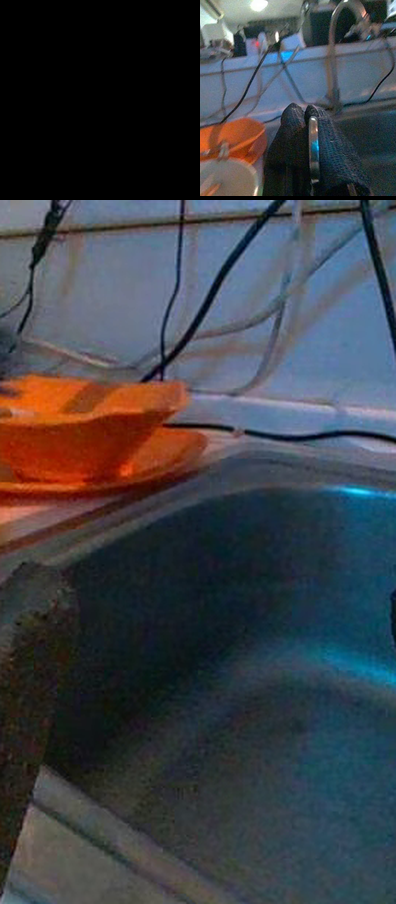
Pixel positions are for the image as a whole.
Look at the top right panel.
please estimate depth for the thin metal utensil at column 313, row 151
2.4 inches
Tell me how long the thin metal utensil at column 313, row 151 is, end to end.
1.1 inches
